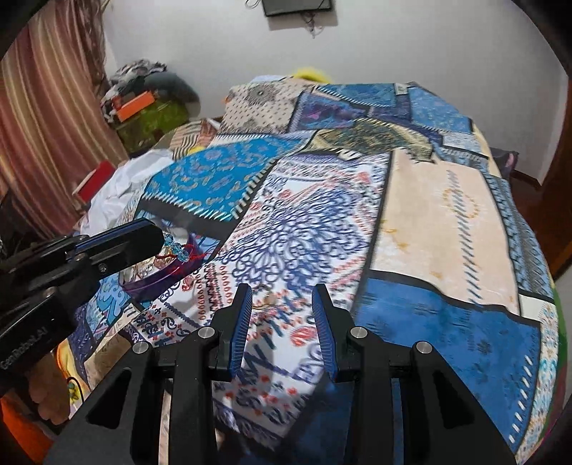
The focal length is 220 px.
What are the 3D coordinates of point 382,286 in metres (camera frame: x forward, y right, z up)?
(0.139, 0.072, -0.035)

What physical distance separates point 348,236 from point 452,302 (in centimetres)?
10.4

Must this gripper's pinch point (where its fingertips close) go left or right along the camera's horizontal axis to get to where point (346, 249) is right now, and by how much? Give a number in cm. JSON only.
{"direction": "right", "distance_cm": 5.3}

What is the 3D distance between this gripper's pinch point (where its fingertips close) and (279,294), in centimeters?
2.6

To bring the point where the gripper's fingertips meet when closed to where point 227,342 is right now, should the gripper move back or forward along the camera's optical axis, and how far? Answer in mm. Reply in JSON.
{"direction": "back", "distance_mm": 55}

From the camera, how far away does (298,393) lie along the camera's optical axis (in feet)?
0.32

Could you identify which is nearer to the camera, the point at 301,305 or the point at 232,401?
the point at 232,401

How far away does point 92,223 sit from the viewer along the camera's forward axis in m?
0.62

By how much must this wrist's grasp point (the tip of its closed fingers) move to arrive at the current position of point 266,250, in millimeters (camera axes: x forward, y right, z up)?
(50, -11, 25)

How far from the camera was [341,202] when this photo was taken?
0.642 ft

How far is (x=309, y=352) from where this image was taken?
0.392 ft

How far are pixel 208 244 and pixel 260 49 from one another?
4.832 feet

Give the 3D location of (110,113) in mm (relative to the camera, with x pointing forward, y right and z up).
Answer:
(1132, -1305, 957)

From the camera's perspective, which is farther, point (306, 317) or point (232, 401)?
point (306, 317)

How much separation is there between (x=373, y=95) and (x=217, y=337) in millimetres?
790

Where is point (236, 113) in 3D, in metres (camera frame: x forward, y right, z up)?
(0.571, -0.124, 0.361)

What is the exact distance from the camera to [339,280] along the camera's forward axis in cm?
15.2

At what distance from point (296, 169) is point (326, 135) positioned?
160 millimetres

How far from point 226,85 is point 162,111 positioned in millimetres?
516

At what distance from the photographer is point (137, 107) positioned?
109.4cm

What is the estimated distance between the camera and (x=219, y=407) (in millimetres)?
91

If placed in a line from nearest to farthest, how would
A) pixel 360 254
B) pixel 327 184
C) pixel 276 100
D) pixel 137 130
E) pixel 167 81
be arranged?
pixel 360 254
pixel 327 184
pixel 276 100
pixel 167 81
pixel 137 130

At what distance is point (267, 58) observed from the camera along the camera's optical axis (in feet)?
3.63

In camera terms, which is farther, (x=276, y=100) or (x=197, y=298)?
(x=276, y=100)

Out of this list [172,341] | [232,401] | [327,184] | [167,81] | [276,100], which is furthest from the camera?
[167,81]

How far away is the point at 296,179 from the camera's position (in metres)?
0.29

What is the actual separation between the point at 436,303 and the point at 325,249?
96 millimetres
